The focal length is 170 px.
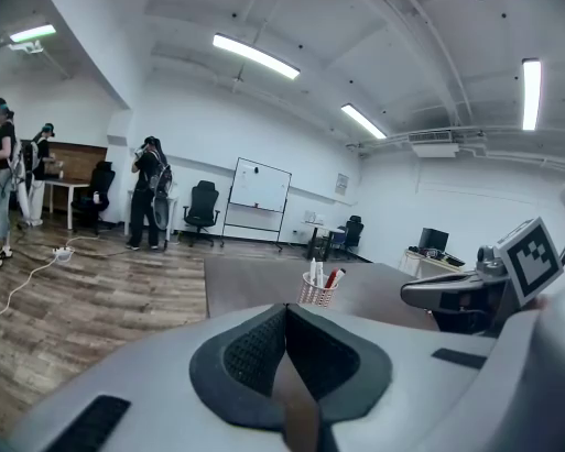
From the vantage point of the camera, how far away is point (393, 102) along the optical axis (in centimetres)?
239.6

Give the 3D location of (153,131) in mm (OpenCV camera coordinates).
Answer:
(-2365, -1723, 2357)

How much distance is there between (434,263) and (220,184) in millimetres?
4072

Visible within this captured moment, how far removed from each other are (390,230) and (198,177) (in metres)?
4.538

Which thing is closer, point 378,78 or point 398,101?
point 378,78

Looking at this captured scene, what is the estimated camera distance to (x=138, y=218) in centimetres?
185.9

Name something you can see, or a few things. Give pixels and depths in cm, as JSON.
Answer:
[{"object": "pen holder", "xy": [314, 289], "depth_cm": 34.5}]

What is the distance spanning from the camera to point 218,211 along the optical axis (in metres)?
3.017

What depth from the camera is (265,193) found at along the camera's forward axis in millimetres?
3451

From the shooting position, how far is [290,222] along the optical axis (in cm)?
405.2

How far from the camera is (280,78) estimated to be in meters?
2.500

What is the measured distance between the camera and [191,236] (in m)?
3.056

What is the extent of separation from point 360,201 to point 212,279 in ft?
16.316

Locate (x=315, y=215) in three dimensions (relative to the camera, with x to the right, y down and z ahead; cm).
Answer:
(72.8, -24.2, 362.0)

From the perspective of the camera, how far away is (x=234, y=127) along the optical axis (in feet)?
9.816

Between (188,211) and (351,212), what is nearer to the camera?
(188,211)

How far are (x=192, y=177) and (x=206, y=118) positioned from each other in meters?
1.199

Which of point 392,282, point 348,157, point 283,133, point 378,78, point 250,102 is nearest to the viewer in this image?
point 392,282
